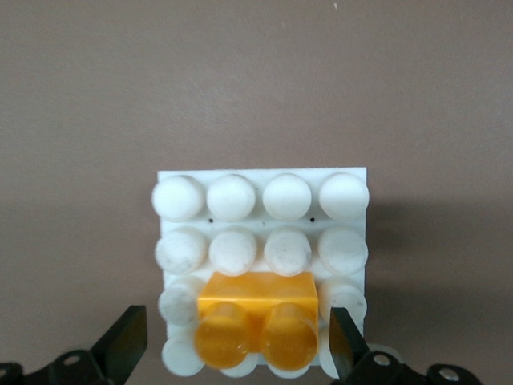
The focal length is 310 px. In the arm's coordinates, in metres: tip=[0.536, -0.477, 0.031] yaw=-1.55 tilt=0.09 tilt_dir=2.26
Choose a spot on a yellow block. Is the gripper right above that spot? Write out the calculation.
Yellow block: at (257, 309)
Going straight down, the gripper lands at: (239, 313)
Gap right in the picture ≈ 0.010 m
Gap up in the picture ≈ 0.003 m
Picture right, in the arm's axes = (cos(yaw), sin(yaw)) = (cos(-1.55), sin(-1.55)) = (0.021, -1.000)
Picture up, in the arm's axes = (-sin(yaw), cos(yaw)) = (1.000, 0.021)
Move = gap right × picture right + gap up × picture up = 0.010 × (0.021, -1.000) + 0.003 × (1.000, 0.021) = (0.003, -0.010) m
Target = tip + move = (0.536, -0.477) + (0.003, -0.010) = (0.539, -0.487) m
Distance to move = √(0.003² + (-0.010)²) = 0.010 m
Lined up (within 0.02 m)? 0.010 < 0.02, so yes
